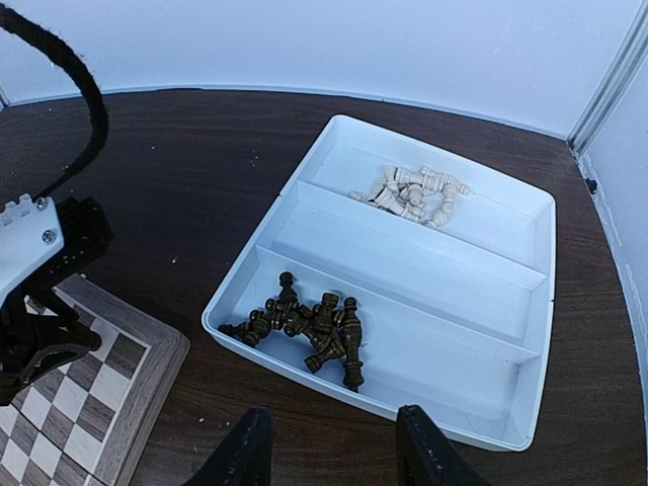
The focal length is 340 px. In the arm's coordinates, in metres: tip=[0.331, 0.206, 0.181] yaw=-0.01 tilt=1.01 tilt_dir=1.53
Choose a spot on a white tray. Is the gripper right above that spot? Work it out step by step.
White tray: pixel (456, 298)
Going straight down, the gripper lands at: (327, 436)
Gap right in the image ≈ 0.120 m
Gap up in the image ≈ 0.115 m
Image right, in the arm's axes = (cos(yaw), sin(yaw)) = (cos(-0.01), sin(-0.01)) = (1.000, -0.010)
Image up, in the arm's axes = (-sin(yaw), cos(yaw)) = (0.010, 1.000)
Move = gap right * image right + gap up * image up = 0.120 * (1.000, -0.010) + 0.115 * (0.010, 1.000) = (0.121, 0.114) m
Target = tip + move = (0.331, 0.206) + (0.121, 0.114) = (0.452, 0.320) m
Length of the move = sqrt(0.121^2 + 0.114^2) = 0.166 m
Lined up (within 0.02 m)? 0.166 >= 0.02, so no
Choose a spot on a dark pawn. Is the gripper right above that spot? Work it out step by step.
Dark pawn: pixel (351, 328)
Going straight down, the gripper lands at: (327, 436)
Gap right in the image ≈ 0.020 m
Gap up in the image ≈ 0.084 m
Image right, in the arm's axes = (cos(yaw), sin(yaw)) = (cos(-0.01), sin(-0.01)) = (1.000, -0.010)
Image up, in the arm's axes = (-sin(yaw), cos(yaw)) = (0.010, 1.000)
Move = gap right * image right + gap up * image up = 0.020 * (1.000, -0.010) + 0.084 * (0.010, 1.000) = (0.021, 0.084) m
Target = tip + move = (0.331, 0.206) + (0.021, 0.084) = (0.352, 0.290) m
Length of the move = sqrt(0.021^2 + 0.084^2) = 0.087 m
Lined up (within 0.02 m)? 0.087 >= 0.02, so no
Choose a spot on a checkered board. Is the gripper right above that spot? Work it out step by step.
Checkered board: pixel (59, 422)
Going straight down, the gripper lands at: (327, 436)
Gap right in the image ≈ -0.221 m
Gap up in the image ≈ -0.020 m (as if seen from straight overhead; perspective puts the point's pixel above the landing spot)
Image right, in the arm's axes = (cos(yaw), sin(yaw)) = (cos(-0.01), sin(-0.01)) = (1.000, -0.010)
Image up, in the arm's axes = (-sin(yaw), cos(yaw)) = (0.010, 1.000)
Move = gap right * image right + gap up * image up = -0.221 * (1.000, -0.010) + (-0.020) * (0.010, 1.000) = (-0.221, -0.018) m
Target = tip + move = (0.331, 0.206) + (-0.221, -0.018) = (0.110, 0.188) m
Length of the move = sqrt((-0.221)^2 + (-0.018)^2) = 0.222 m
Lined up (within 0.02 m)? 0.222 >= 0.02, so no
